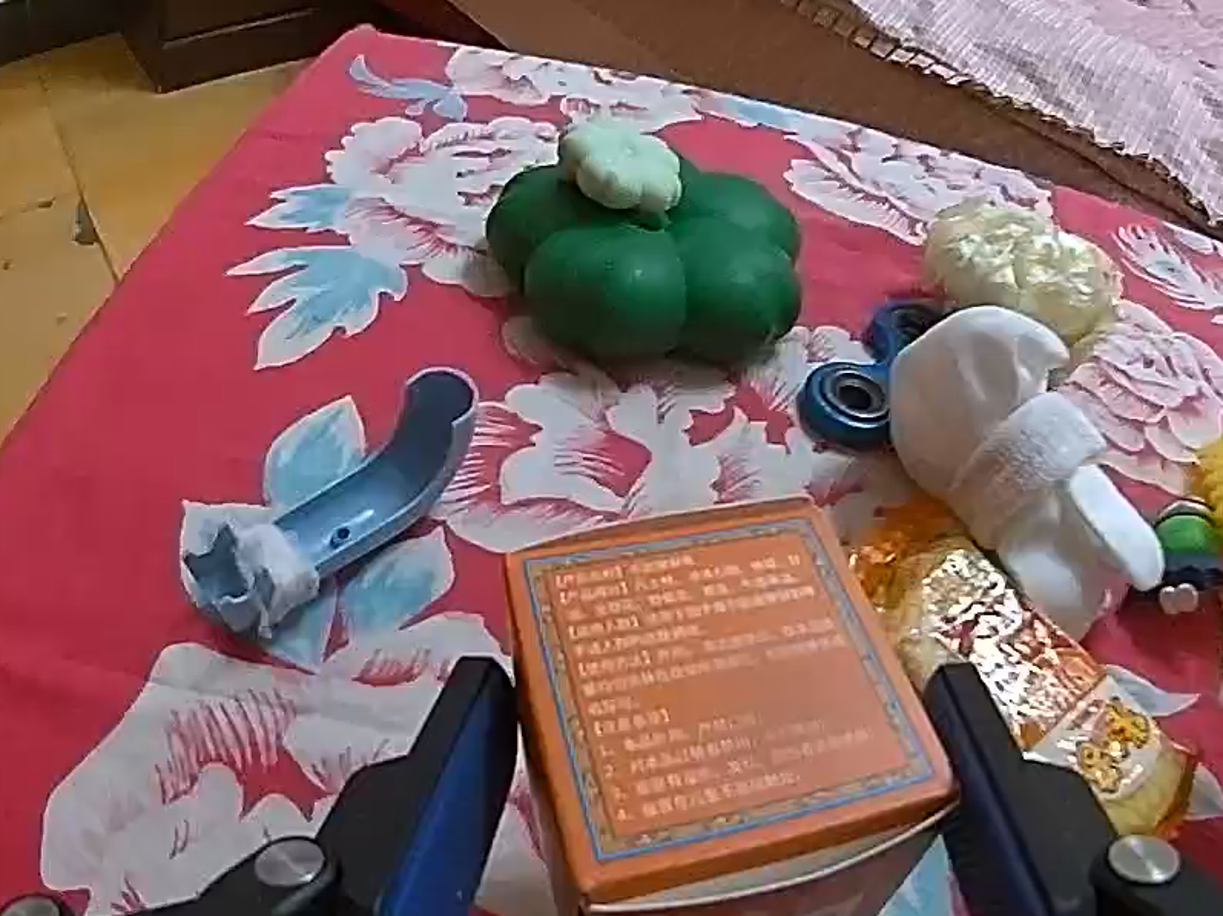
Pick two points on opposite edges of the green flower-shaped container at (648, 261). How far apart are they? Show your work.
Physical size ≈ 8.6 cm
Edges: (499, 262), (795, 262)
Size in the image = 795 - 499 = 296 px
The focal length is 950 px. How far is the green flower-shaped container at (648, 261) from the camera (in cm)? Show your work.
Depth = focal length * physical size / size in the image = 950 * 8.6 / 296 = 27.6 cm
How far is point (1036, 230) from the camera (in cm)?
27.8
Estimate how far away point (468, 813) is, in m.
0.095
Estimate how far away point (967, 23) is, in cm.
84.7
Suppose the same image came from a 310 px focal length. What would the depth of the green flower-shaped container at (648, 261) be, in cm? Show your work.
Depth = focal length * physical size / size in the image = 310 * 8.6 / 296 = 9.0 cm
